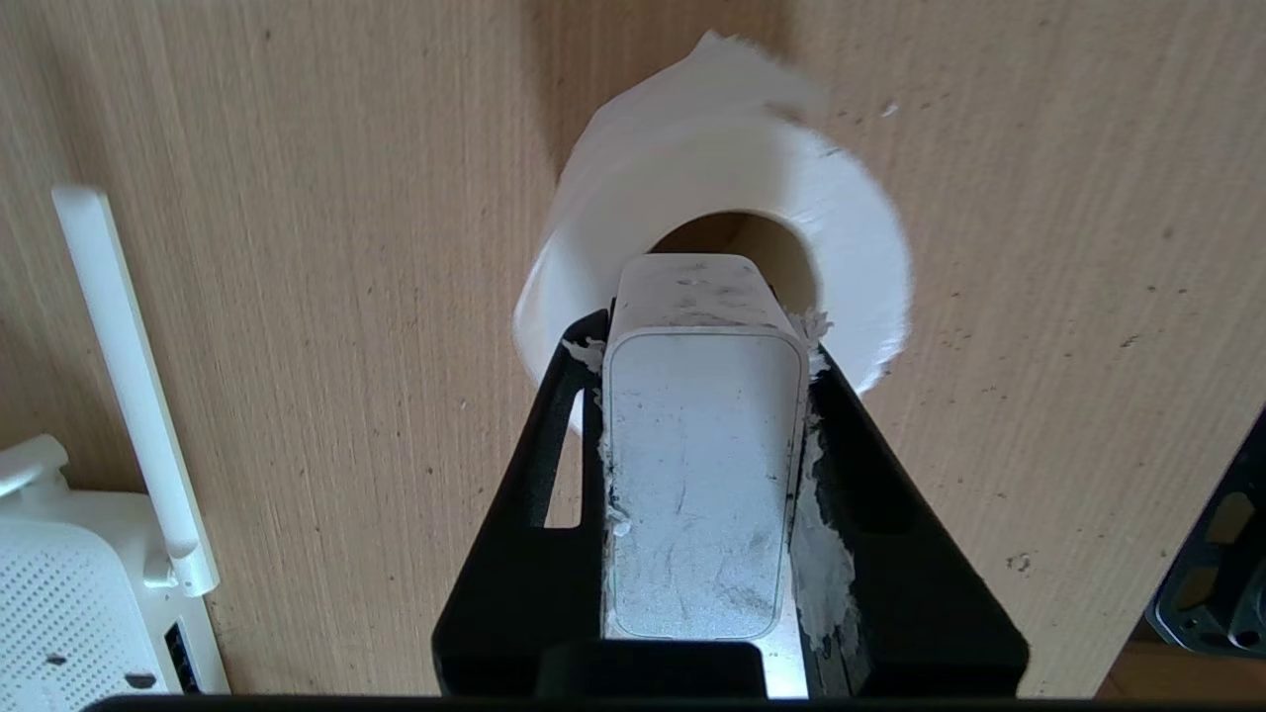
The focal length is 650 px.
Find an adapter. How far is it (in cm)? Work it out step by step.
Pixel: (702, 475)
Endpoints: (602, 444), (801, 450)
Apparent size = √((801 − 602)² + (450 − 444)²) = 199 px
Real size ≈ 3.3 cm
Distance = focal length × real size / apparent size = 650 × 3.3 / 199 = 10.8 cm
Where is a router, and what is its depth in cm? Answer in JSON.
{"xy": [59, 593], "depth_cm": 28.6}
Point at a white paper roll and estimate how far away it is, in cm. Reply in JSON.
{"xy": [732, 178], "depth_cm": 13.7}
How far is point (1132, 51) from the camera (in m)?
0.208
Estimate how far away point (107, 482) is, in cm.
30.1
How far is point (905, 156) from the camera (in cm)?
22.5
